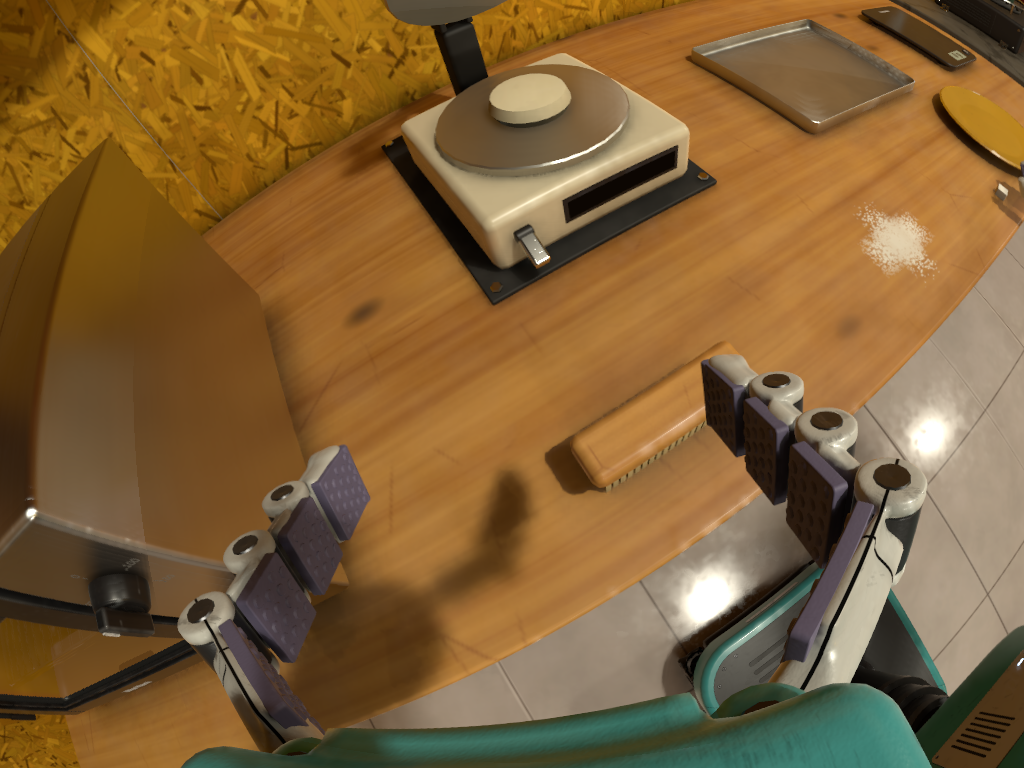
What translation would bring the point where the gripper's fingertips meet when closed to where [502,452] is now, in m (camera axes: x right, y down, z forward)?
(-0.011, 0.035, 0.206)

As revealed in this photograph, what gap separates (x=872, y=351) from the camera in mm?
323

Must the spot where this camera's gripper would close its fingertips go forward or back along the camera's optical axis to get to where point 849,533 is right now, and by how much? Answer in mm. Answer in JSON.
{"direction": "back", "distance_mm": 86}

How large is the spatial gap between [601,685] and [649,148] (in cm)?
112.9

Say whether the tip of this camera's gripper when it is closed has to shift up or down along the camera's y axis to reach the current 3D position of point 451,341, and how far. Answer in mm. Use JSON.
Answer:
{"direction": "up", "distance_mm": 52}

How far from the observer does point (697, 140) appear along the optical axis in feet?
1.508

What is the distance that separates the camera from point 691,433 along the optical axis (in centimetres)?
32.4

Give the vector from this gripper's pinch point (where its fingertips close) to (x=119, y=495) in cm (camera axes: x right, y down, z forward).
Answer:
(-17.0, 3.1, 0.3)

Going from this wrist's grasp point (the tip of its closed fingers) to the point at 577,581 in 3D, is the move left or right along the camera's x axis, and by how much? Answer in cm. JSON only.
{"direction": "right", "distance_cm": 4.0}

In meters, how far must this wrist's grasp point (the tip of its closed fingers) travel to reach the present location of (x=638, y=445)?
0.157

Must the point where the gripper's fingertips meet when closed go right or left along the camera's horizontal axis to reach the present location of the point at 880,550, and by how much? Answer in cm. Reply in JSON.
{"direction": "right", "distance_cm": 5.7}

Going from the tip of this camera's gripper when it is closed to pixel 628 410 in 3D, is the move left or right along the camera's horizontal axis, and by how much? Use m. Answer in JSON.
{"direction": "right", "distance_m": 0.069}

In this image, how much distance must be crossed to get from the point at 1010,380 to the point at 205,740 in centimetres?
213.8

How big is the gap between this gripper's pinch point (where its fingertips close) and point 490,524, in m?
0.204

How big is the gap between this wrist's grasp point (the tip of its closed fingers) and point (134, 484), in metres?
0.175

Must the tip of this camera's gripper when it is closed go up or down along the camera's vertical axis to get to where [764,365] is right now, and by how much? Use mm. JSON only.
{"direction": "up", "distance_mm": 31}

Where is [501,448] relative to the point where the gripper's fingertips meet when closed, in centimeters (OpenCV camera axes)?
(-1.2, 3.2, 20.8)

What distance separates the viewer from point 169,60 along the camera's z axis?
0.379 meters

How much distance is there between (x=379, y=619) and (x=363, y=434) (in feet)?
0.494

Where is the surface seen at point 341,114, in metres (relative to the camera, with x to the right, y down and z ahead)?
(-0.238, -0.376, 0.571)
